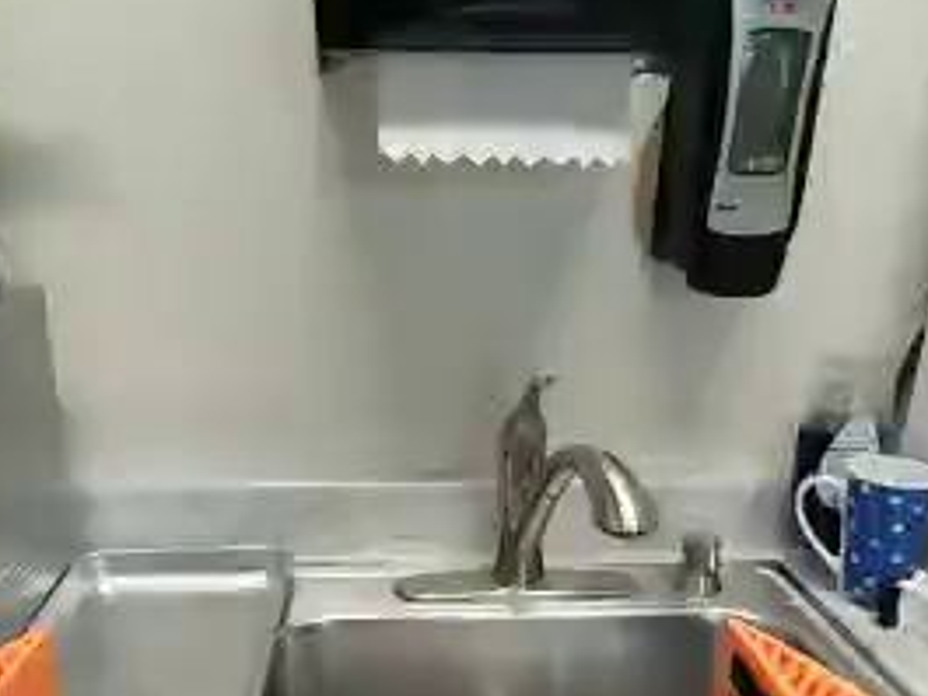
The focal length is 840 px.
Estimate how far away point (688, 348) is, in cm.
92.5
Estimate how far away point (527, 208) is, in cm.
86.9
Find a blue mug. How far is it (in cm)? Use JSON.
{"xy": [891, 494], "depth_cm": 80.4}
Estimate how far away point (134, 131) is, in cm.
83.3
